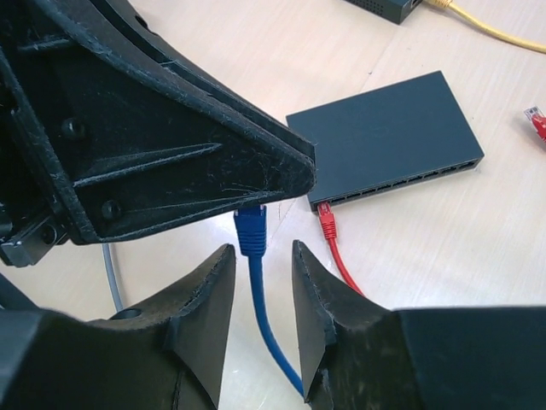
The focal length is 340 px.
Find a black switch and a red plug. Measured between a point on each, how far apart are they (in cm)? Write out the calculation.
Black switch: at (383, 141), depth ≈ 31.3 cm
Red plug: at (327, 224), depth ≈ 30.5 cm
Gap in the image plane ≈ 9.4 cm
Depth gap = 31.3 - 30.5 = 0.8 cm
Distance = sqrt(gap in the image plane^2 + depth gap^2) = sqrt(9.4^2 + 0.8^2) = 9.4 cm
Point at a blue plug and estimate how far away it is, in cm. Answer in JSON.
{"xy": [251, 231], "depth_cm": 13.8}
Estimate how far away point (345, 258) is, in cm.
30.7
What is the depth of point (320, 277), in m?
0.102
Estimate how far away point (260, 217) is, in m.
0.135
